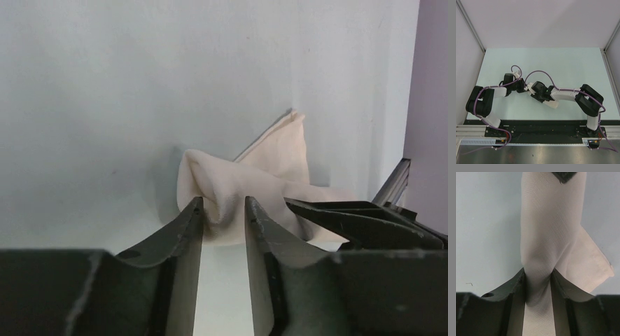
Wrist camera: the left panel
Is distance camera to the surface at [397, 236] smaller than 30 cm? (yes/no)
Yes
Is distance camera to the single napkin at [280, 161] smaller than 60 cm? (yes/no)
Yes
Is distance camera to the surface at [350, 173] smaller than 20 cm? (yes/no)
No
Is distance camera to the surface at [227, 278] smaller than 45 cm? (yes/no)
Yes
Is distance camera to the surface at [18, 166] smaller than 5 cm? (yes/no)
No
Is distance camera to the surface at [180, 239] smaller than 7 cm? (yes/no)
No
